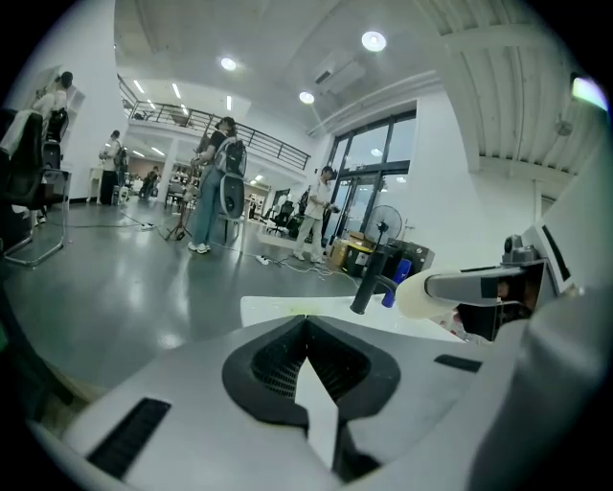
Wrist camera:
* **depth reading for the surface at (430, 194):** 2.05 metres
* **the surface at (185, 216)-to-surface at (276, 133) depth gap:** 2.20 metres
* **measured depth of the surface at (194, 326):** 0.64 metres
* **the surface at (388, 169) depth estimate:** 3.08 metres
